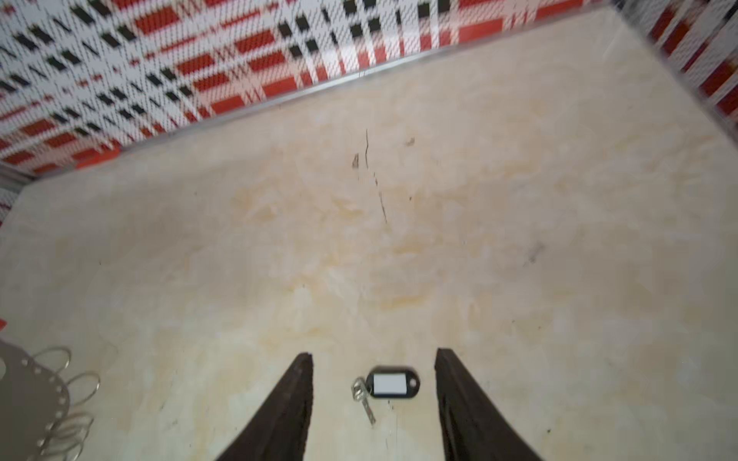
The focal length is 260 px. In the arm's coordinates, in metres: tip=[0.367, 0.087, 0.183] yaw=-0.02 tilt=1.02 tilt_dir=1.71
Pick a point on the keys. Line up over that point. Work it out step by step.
Keys: pixel (389, 385)
Spot straight below the gripper: (417, 380)
Offset right in the picture ≈ -0.026 m
Offset up in the picture ≈ -0.003 m
Picture right, in the arm's axes = (cos(yaw), sin(yaw)) = (cos(-0.02), sin(-0.02)) = (1.000, -0.020)
Picture up, in the arm's axes = (-sin(yaw), cos(yaw)) = (0.020, 1.000)
Move = offset right · picture right + offset up · picture up = -0.026 · (1.000, -0.020) + (-0.003) · (0.020, 1.000) = (-0.026, -0.002) m
Goal = tip + move = (0.367, 0.087) + (-0.026, -0.002) = (0.341, 0.085) m
Length of the move = √((-0.026)² + (-0.002)²) = 0.026 m
Lined up before moving (within 0.02 m)? 0.026 ≥ 0.02, so no
